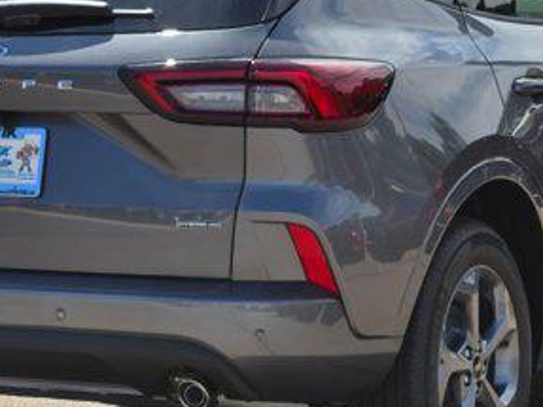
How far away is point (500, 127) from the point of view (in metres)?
5.63

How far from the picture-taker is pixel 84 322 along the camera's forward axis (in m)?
5.12

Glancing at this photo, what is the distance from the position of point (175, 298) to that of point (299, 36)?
0.63m

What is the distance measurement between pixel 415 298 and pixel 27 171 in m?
0.91

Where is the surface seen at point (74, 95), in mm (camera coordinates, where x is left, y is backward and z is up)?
(430, -5148, 236)

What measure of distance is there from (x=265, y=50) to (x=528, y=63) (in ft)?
3.34

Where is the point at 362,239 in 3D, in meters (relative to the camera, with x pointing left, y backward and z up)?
(-0.20, -5.12, -0.08)

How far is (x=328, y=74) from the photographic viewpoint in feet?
16.6

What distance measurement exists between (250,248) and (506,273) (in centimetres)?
92

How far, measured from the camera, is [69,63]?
16.9 ft

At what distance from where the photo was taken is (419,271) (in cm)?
529

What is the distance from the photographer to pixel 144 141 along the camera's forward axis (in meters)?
5.12

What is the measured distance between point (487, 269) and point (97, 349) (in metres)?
1.06

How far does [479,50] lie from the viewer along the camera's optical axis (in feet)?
18.6

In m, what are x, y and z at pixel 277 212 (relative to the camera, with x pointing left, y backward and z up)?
(-0.01, -5.02, -0.02)

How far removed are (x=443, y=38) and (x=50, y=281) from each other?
1107 millimetres

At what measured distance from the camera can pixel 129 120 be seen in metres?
5.12

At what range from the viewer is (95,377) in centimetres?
521
